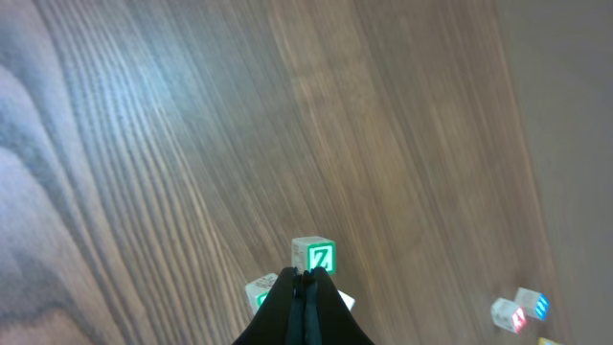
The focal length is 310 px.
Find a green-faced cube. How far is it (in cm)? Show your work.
Pixel: (313, 249)
Endpoints: (292, 255), (335, 255)
Size in the image = 335 - 292 = 43 px
Actual size ≈ 4.0 cm
Depth = focal length × actual size / size in the image = 310 × 4.0 / 43 = 28.8 cm
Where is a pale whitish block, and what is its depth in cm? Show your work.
Pixel: (510, 320)
Endpoints: (502, 328), (514, 303)
Size in the image = √((514 - 502)² + (328 - 303)²) = 28 px
Actual size ≈ 4.0 cm
Depth = focal length × actual size / size in the image = 310 × 4.0 / 28 = 44.3 cm
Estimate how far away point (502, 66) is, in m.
0.476
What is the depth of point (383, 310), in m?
0.354
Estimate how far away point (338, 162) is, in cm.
32.8
